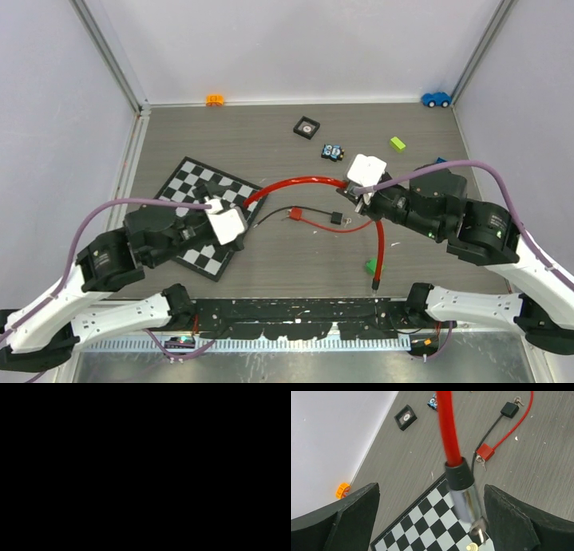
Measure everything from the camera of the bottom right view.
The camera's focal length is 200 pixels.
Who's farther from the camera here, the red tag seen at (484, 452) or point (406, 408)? Point (406, 408) is further.
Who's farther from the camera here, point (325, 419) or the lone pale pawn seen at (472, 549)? Point (325, 419) is further.
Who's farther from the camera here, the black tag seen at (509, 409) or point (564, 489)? The black tag seen at (509, 409) is further.
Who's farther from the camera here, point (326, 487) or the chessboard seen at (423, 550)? Point (326, 487) is further.
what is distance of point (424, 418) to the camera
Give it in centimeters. Close to 66.5 cm.
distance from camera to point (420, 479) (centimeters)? Point (420, 479) sits about 60.0 cm away.
